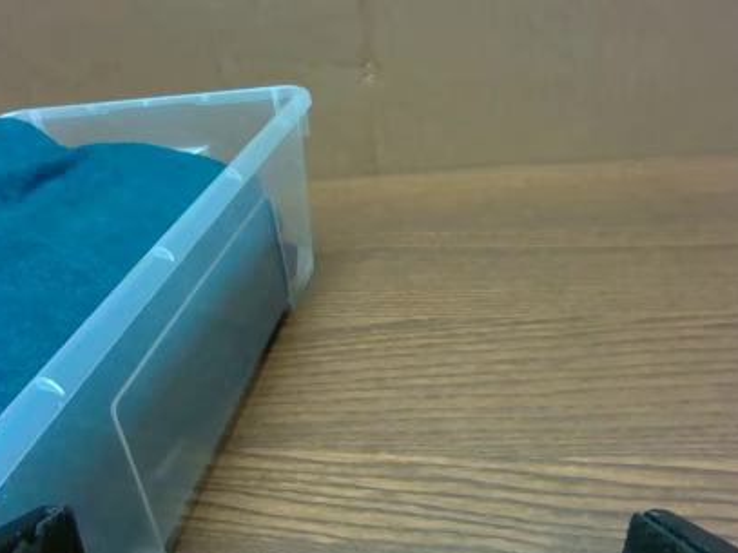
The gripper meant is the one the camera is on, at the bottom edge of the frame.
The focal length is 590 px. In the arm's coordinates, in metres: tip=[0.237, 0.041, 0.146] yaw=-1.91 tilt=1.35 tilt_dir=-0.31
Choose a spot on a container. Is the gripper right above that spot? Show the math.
Container: pixel (165, 345)
Going straight down, the gripper lands: below the image
Error right in the image ≈ -0.093 m
Error up in the image ≈ 0.146 m
Image right, in the arm's axes = (cos(yaw), sin(yaw)) = (cos(-1.91), sin(-1.91)) = (-0.333, -0.943)
Image up, in the arm's axes = (-sin(yaw), cos(yaw)) = (0.943, -0.333)
Move = error right × image right + error up × image up = -0.093 × (-0.333, -0.943) + 0.146 × (0.943, -0.333) = (0.169, 0.039) m
Target = tip + move = (0.237, 0.041) + (0.169, 0.039) = (0.406, 0.080) m
Length of the move = √(0.169² + 0.039²) = 0.173 m
Lined up (within 0.02 m)? 0.173 ≥ 0.02, so no
